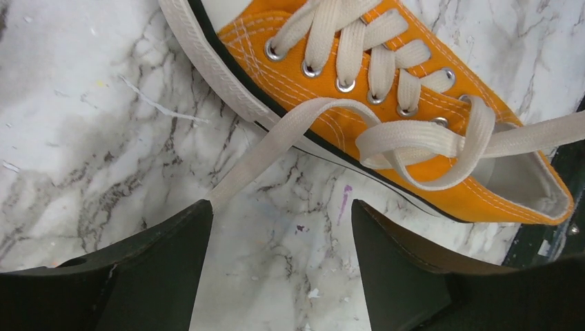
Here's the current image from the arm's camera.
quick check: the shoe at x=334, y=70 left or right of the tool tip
right
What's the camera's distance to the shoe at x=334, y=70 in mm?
approximately 128 mm
